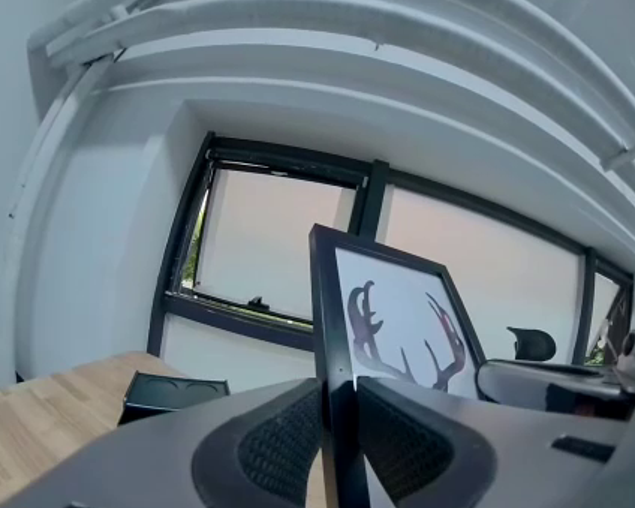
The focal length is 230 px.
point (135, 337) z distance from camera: 83.8 cm.
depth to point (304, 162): 106.5 cm.
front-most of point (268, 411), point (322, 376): Point (268, 411).
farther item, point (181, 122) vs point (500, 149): Point (181, 122).
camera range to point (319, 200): 115.7 cm.
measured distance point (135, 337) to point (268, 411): 115.2 cm.
